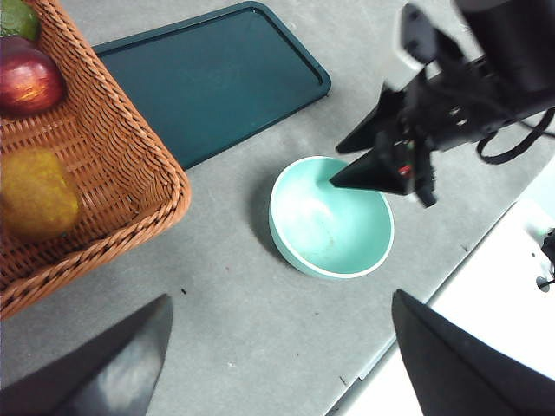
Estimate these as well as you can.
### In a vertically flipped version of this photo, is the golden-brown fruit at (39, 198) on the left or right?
Left.

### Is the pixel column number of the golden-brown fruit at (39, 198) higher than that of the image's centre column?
No.

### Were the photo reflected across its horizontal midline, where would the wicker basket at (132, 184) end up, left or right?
Left.

